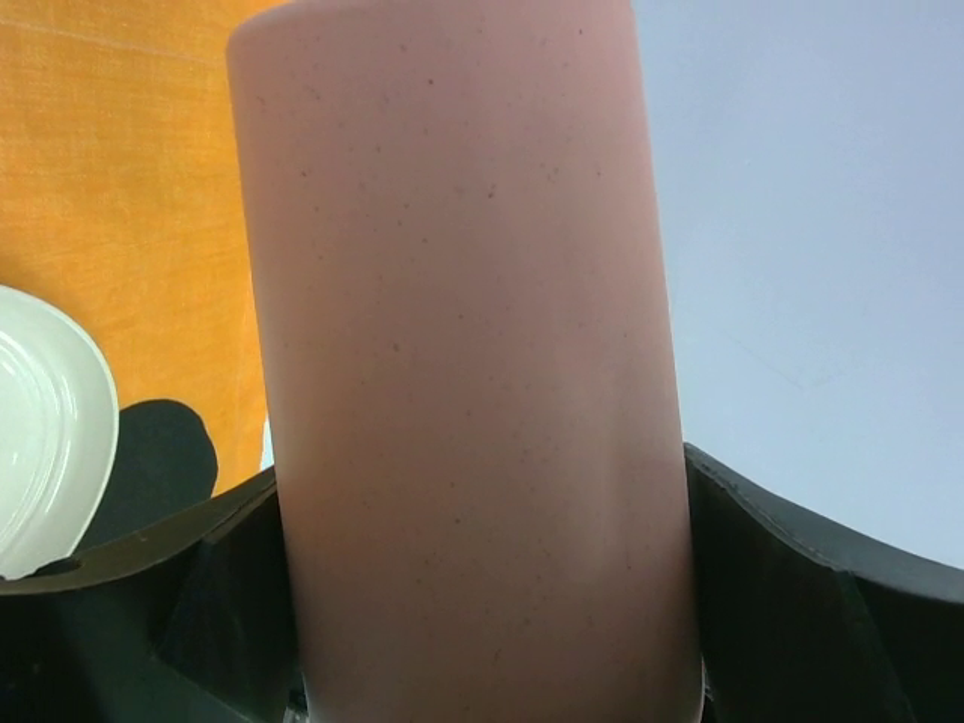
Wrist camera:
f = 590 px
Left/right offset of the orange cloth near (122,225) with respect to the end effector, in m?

From here, 0.183 meters left.

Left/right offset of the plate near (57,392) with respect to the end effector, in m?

From here, 0.205 meters left.

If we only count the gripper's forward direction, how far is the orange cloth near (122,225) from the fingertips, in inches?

Around 6.0 inches to go.

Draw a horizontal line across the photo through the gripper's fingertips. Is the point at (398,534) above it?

No.

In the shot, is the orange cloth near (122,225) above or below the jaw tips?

The orange cloth near (122,225) appears above the jaw tips in the shot.

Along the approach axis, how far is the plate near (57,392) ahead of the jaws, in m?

Still 0.082 meters.

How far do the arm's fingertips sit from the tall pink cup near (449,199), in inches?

Estimated at 3.3 inches.

